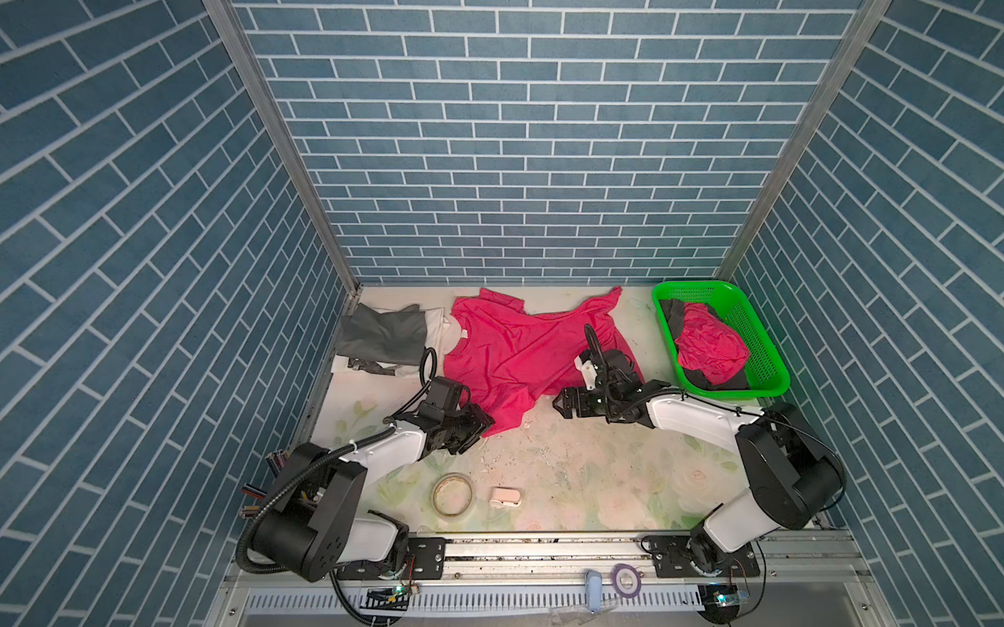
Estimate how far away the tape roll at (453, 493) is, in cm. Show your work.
Edge pixels: (431, 493), (475, 493)
Real span ≈ 9.6 cm
Apparent span = 475 - 431 = 44 px
Focal length ≈ 380 px
Depth = focal length · real span / apparent span = 380 · 9.6 / 44 = 82.9 cm
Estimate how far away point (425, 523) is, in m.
0.80
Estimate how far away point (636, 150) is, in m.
0.94
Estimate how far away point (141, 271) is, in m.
0.57
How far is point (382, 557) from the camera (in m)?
0.62
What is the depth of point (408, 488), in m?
0.84
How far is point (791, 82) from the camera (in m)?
0.83
